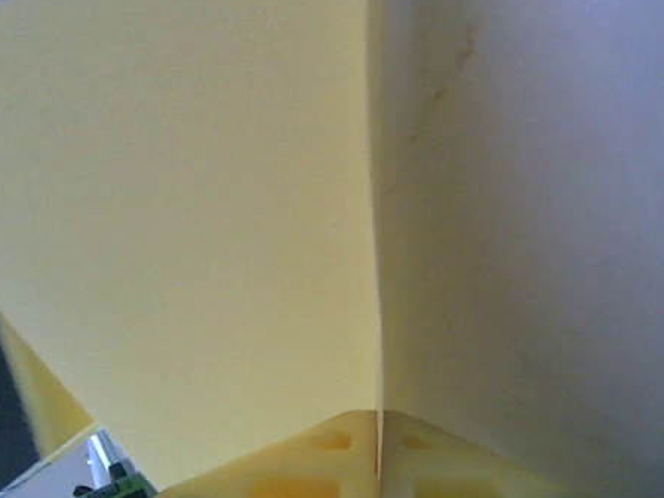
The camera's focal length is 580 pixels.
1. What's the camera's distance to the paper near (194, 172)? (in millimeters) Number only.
111
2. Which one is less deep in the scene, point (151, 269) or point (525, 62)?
point (525, 62)
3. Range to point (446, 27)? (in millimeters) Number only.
84
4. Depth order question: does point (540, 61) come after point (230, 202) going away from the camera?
no
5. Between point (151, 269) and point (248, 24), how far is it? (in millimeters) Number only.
52
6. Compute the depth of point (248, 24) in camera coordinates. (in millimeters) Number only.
99
